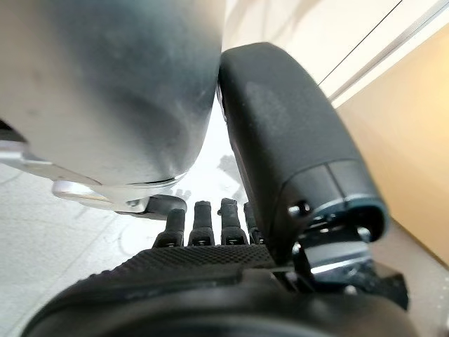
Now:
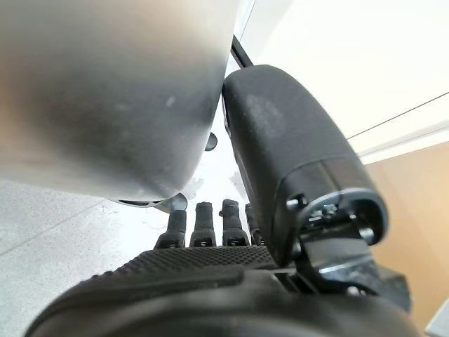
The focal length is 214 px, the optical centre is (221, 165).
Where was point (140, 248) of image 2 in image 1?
hidden
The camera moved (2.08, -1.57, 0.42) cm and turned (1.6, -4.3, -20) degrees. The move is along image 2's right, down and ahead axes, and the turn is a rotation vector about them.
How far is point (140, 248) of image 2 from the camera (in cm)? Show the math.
Same point in image 1: hidden, so can't triangulate
Depth by eye ≈ 64.6 cm
